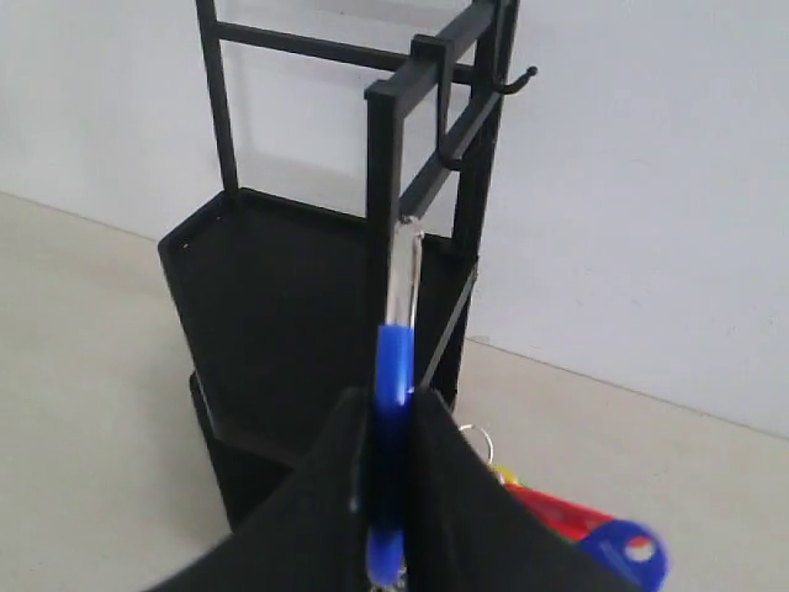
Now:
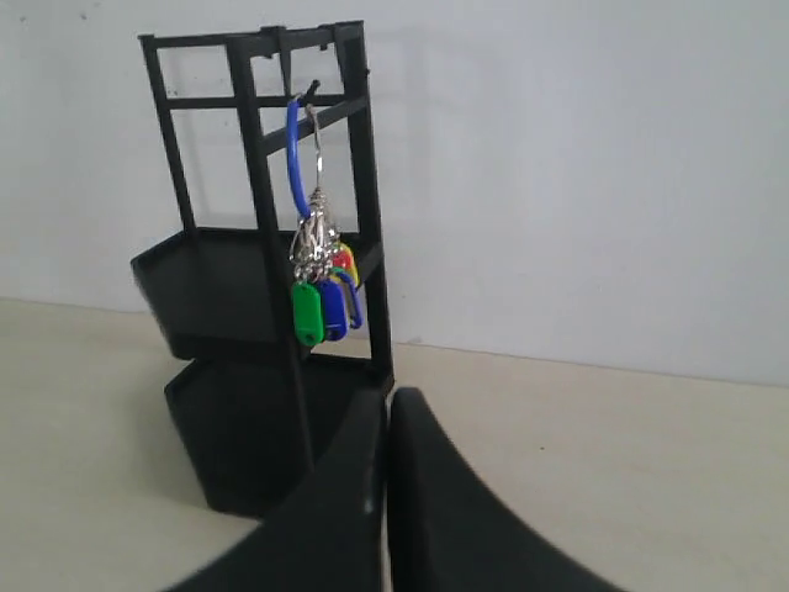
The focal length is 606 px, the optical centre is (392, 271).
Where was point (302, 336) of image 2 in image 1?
hidden
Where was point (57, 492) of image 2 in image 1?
[63, 508]
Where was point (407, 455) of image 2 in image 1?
on the gripper
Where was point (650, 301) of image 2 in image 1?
out of view
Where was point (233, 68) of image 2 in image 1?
[373, 139]
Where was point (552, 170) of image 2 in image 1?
[718, 193]
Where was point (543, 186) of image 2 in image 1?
[697, 209]
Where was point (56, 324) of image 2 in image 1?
[62, 243]
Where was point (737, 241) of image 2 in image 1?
out of view
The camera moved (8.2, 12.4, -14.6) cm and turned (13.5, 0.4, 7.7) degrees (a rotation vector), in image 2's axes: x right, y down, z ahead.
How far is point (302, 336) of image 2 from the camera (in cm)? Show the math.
In image 1: hidden, so can't triangulate
Depth by eye ~ 43.1 cm
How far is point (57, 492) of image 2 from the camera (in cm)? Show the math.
In image 1: (63, 508)
Lens distortion: small
Corrected for the turn = (63, 508) rotated by (-13.5, -0.4, -7.7) degrees = (60, 746)
Shift in y = 746 - 492 = 254 px
Pixels from centre = 746 - 271 = 475 px
Depth = (focal length * move down - pixels from centre * move ahead) / shift = (606 * 12.4 - 475 * (-14.6)) / 254 = (7514.4 - (-6935)) / 254 = 14449.4 / 254 = 56.9 cm
